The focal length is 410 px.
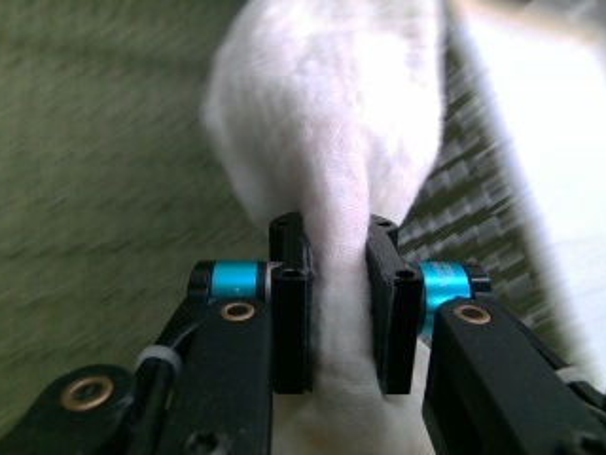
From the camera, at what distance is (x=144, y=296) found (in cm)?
19.0

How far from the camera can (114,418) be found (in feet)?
0.160

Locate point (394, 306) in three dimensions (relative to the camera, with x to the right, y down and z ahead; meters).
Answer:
(0.017, 0.015, 0.079)

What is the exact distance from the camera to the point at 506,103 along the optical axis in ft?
1.391

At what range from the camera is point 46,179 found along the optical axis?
185 mm

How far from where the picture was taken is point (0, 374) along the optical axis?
15.5cm

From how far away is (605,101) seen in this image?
550 millimetres

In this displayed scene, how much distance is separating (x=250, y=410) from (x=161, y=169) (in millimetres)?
187

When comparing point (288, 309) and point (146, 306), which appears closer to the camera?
point (288, 309)

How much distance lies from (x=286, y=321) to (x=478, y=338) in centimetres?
3.4

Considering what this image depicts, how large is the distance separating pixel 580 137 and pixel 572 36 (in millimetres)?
187

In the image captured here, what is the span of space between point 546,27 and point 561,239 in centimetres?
31.6

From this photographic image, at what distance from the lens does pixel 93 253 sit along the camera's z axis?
0.185m

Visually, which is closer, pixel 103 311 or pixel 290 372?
pixel 290 372

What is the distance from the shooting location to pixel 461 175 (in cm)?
19.0

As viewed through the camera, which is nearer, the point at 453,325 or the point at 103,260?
the point at 453,325

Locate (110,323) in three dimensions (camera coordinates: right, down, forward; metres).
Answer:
(-0.085, 0.043, 0.179)
